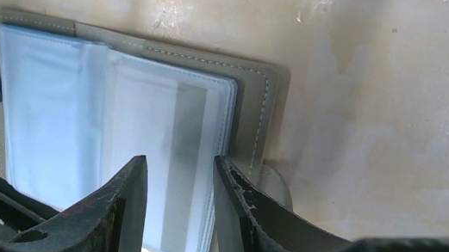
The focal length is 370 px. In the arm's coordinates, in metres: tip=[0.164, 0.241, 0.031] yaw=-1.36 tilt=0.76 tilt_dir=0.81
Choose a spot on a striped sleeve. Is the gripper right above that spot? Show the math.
Striped sleeve: pixel (188, 130)
Going straight down, the gripper lands at: (193, 152)
Error right in the image: about -0.002 m
Error up in the image: about 0.010 m
Image right, in the arm's axes = (cos(yaw), sin(yaw)) = (cos(-1.36), sin(-1.36)) = (0.209, -0.978)
Image up, in the arm's axes = (-sin(yaw), cos(yaw)) = (0.978, 0.209)
Move = error right * image right + error up * image up = -0.002 * (0.209, -0.978) + 0.010 * (0.978, 0.209) = (0.009, 0.004) m
Target = tip + move = (0.164, 0.241) + (0.009, 0.004) = (0.173, 0.245) m
Distance to move = sqrt(0.009^2 + 0.004^2) = 0.010 m
Lined up (within 0.02 m)? 0.010 < 0.02, so yes
